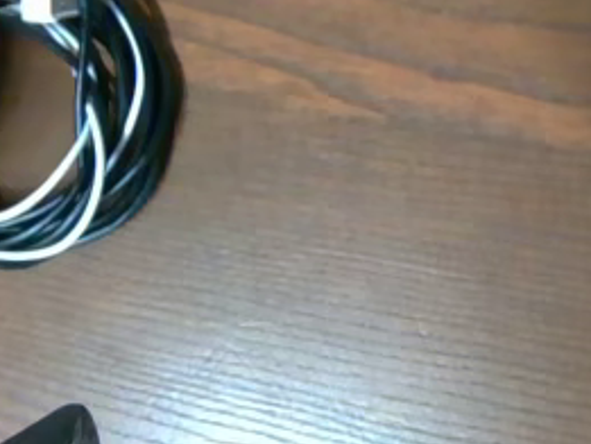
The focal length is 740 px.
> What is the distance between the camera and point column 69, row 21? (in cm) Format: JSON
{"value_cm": 31.4}
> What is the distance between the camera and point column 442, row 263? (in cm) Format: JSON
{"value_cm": 29.0}
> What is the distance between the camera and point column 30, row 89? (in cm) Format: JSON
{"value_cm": 33.8}
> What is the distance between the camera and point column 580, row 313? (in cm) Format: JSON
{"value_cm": 27.6}
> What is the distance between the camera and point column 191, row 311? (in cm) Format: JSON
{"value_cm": 31.7}
